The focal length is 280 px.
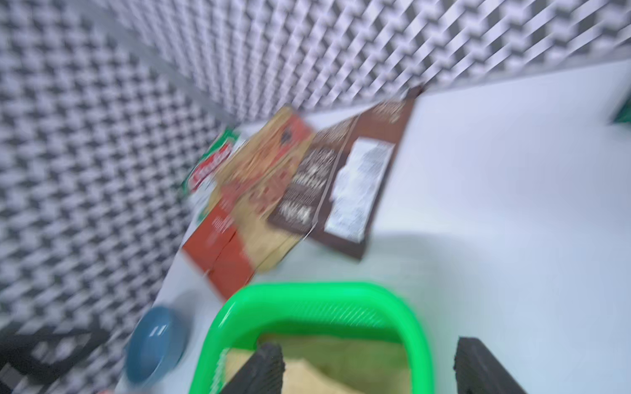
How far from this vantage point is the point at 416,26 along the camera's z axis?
1.154 feet

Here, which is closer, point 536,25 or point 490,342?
point 490,342

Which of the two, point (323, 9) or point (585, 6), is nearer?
point (585, 6)

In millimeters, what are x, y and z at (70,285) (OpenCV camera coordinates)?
(-429, 145, 564)

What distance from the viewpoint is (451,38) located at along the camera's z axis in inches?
13.58

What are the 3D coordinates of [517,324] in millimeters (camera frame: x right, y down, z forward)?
(193, 114, 251)

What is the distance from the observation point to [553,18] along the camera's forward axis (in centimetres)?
28.0

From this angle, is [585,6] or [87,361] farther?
[87,361]

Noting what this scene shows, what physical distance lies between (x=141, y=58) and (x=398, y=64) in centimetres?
52.3

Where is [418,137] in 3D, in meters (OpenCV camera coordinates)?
(0.154, -0.082, 0.398)

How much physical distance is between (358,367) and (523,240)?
213mm

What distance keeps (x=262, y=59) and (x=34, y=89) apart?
14.37 inches

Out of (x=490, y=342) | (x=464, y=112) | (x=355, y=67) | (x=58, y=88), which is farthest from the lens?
(x=58, y=88)

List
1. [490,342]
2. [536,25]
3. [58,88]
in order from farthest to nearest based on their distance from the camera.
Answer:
[58,88]
[536,25]
[490,342]

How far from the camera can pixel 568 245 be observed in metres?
0.250

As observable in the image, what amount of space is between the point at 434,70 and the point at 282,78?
0.277m

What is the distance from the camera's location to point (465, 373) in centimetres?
7.8

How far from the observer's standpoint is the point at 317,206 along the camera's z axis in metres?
0.421

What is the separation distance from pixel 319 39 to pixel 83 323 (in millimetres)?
633

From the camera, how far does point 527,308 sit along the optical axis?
9.89 inches

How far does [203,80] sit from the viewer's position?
25.49 inches

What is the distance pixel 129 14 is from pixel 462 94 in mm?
599

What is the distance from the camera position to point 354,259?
0.370 m
